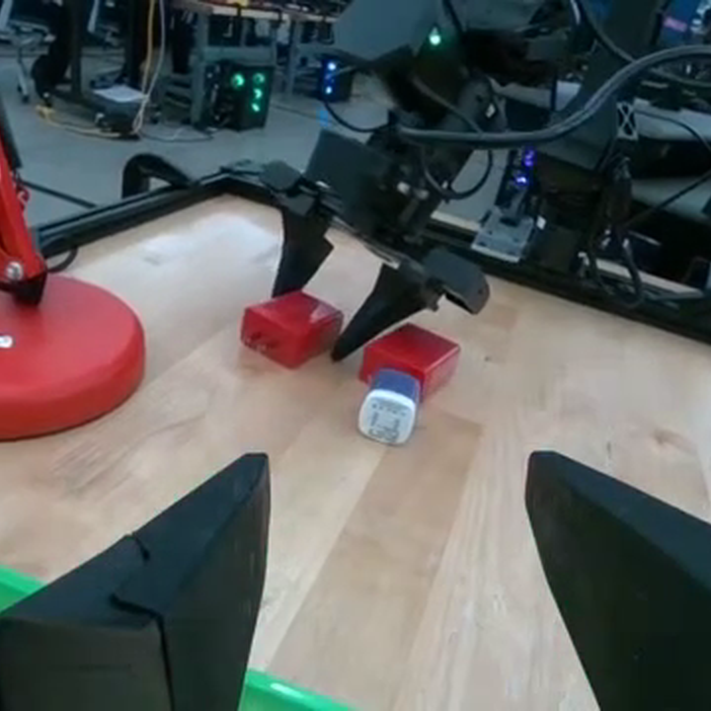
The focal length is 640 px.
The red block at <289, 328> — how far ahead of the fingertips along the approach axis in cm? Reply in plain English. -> Around 29.0 centimetres to go.
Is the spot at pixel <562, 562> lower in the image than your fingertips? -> Yes.
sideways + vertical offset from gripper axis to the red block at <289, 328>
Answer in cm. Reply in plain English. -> Aligning the claw with the red block at <289, 328> in the tool frame takes 4.1 centimetres to the left and 6.3 centimetres down.
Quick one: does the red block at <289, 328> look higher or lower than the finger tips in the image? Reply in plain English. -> The red block at <289, 328> is higher in the image.
